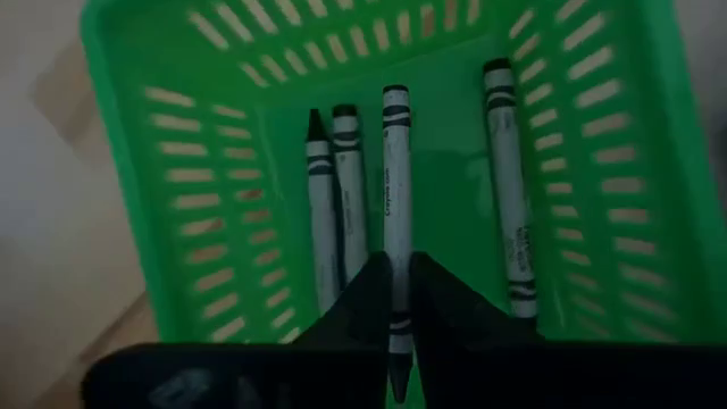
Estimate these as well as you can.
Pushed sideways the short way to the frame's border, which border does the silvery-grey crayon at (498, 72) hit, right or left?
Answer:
right
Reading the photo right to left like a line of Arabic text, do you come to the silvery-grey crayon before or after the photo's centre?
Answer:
before
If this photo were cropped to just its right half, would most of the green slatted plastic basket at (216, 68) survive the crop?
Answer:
no
